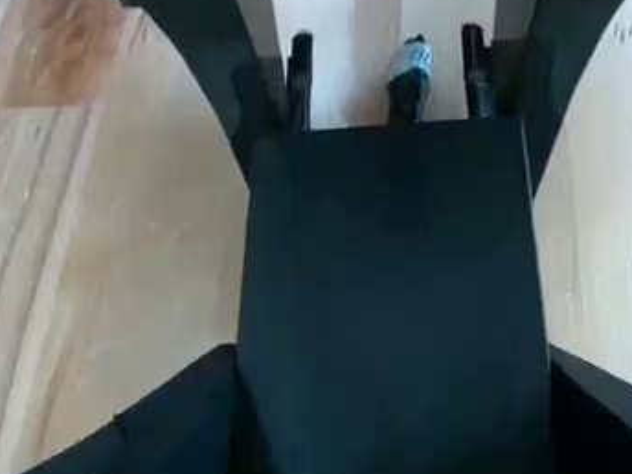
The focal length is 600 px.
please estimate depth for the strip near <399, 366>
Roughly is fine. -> 90 millimeters
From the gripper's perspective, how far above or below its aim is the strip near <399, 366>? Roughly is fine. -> 11 millimeters up
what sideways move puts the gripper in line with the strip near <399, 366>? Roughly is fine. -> 2 millimeters to the left
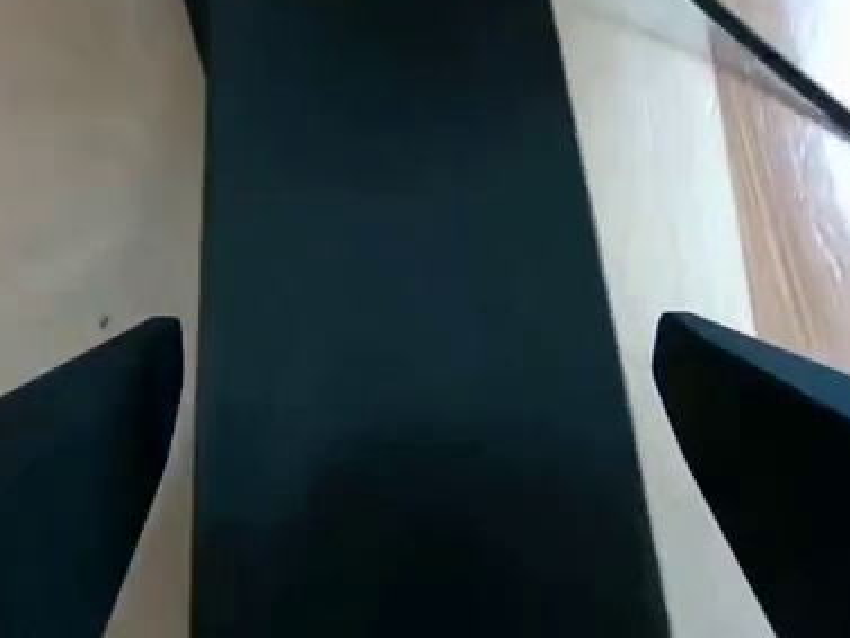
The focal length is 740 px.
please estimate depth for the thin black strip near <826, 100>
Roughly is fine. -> 178 millimeters
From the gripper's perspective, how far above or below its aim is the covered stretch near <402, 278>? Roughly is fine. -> 20 millimeters up
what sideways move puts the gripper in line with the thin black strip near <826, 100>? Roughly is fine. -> 99 millimeters to the right
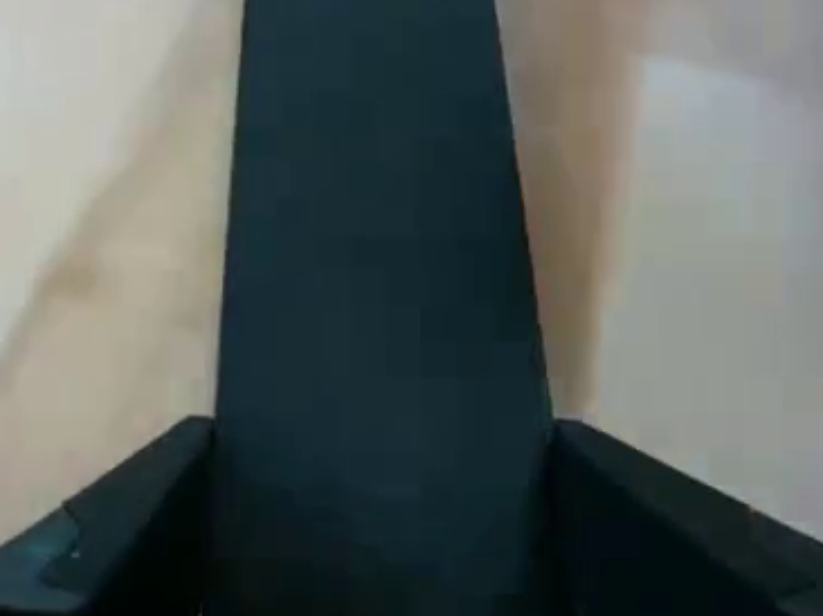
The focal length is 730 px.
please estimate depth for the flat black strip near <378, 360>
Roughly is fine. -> 112 millimeters
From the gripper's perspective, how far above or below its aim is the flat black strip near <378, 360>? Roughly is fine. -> 12 millimeters up
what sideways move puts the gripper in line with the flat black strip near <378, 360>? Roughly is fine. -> 1 millimeter to the left
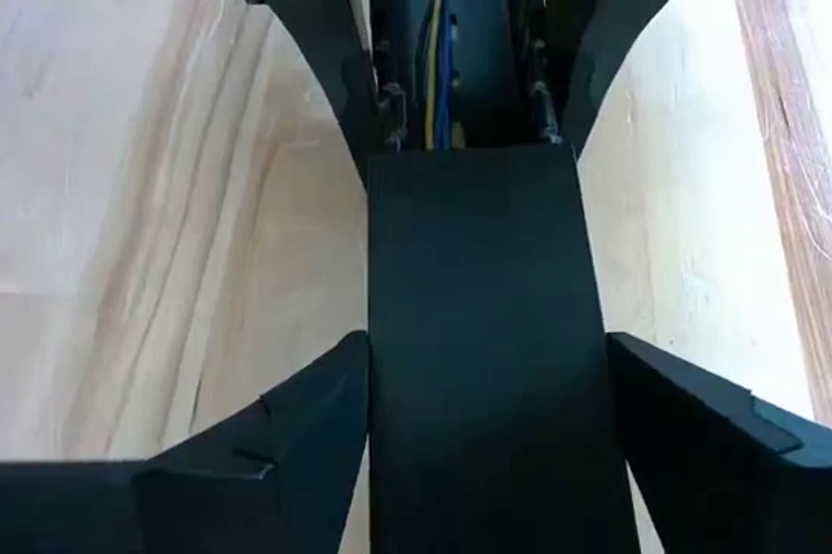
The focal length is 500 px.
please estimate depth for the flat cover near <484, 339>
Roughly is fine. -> 95 millimeters
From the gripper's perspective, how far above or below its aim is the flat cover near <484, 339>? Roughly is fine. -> 11 millimeters up
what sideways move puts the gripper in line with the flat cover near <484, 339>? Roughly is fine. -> 6 millimeters to the left
